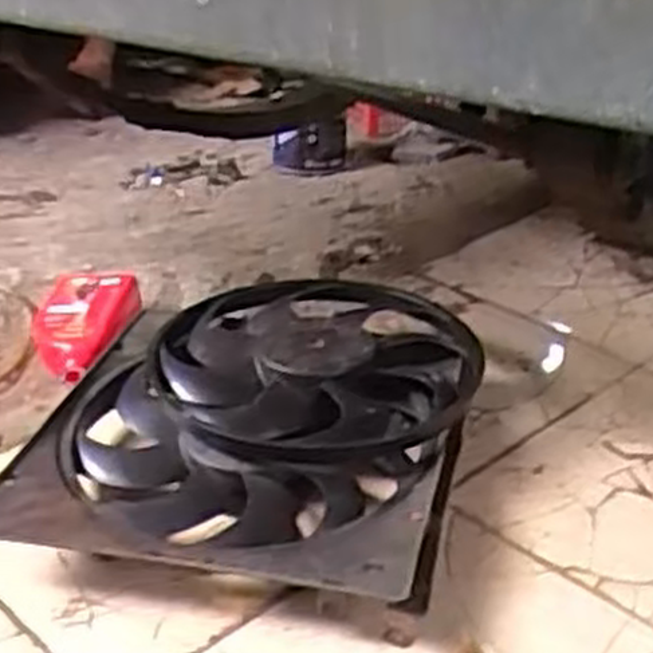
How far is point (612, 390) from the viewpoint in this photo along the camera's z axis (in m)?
1.268

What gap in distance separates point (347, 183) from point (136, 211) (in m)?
0.356

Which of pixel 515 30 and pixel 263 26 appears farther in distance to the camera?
pixel 263 26

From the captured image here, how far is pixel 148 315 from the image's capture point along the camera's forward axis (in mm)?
1290

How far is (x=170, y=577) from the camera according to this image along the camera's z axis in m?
0.986

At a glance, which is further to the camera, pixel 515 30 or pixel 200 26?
pixel 200 26

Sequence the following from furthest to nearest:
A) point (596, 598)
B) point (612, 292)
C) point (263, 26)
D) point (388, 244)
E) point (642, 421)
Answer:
point (388, 244)
point (612, 292)
point (642, 421)
point (596, 598)
point (263, 26)

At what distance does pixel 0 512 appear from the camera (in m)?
0.992

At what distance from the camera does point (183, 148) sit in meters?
1.886

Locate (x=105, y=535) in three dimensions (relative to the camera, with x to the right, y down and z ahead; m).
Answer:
(-0.200, 0.189, 0.966)

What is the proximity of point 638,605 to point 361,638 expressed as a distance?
0.857 ft

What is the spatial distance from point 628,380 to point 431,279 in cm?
34.8

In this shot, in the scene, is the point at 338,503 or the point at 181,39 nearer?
the point at 181,39

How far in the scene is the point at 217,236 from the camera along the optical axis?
164.2 cm

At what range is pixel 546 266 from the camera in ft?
4.948

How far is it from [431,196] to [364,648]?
95.8 centimetres

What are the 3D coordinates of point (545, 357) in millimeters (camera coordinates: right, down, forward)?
(277, 39, 1328)

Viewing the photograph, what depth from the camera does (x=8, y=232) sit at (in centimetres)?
168.5

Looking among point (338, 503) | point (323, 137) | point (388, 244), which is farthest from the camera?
point (323, 137)

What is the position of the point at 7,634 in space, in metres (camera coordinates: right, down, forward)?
(-0.279, 0.270, 0.942)

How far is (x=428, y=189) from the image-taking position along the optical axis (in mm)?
1728

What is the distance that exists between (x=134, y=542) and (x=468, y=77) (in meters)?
0.525

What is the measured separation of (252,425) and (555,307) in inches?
21.31
